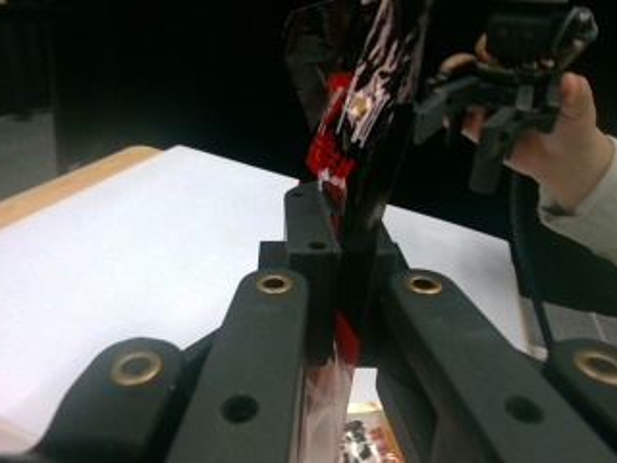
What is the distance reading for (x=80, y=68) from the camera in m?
1.29

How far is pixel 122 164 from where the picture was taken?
23.21 inches

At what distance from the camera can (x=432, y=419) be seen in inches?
2.70

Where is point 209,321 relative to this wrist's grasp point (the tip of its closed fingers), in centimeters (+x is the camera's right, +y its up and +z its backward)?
(-8.4, -8.0, -23.9)

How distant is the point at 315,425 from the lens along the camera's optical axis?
98 millimetres

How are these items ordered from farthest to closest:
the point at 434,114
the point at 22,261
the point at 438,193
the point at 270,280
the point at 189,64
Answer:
1. the point at 189,64
2. the point at 438,193
3. the point at 22,261
4. the point at 434,114
5. the point at 270,280

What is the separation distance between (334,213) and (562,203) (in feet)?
1.26

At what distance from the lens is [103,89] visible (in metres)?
1.36

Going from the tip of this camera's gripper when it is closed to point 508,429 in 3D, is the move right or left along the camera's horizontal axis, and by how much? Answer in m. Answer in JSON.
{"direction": "right", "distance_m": 0.021}

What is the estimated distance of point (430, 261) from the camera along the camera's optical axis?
48.9 centimetres

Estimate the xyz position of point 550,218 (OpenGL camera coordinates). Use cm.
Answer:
(23.5, 1.2, -41.4)

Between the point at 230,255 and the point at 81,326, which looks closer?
the point at 81,326

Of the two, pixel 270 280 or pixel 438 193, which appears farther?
pixel 438 193

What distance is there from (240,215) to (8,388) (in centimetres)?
29.3

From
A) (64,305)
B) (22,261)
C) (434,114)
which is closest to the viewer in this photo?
(434,114)

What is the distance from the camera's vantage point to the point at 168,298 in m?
0.36

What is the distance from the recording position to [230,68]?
1.08 meters

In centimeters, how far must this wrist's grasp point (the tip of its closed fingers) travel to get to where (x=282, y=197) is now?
45.9

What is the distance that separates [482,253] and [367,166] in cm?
49.2

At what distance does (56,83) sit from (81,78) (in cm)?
7.6

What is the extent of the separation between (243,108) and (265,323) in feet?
3.60

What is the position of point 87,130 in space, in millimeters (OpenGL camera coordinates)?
(-753, 345, -1394)

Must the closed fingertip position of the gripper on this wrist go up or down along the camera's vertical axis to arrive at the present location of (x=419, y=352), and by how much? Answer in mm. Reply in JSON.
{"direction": "down", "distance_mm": 23}

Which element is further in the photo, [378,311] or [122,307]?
[122,307]

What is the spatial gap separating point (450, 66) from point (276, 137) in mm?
755

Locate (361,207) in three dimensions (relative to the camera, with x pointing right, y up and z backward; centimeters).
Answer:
(1.0, 0.5, -7.9)

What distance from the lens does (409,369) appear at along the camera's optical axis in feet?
0.24
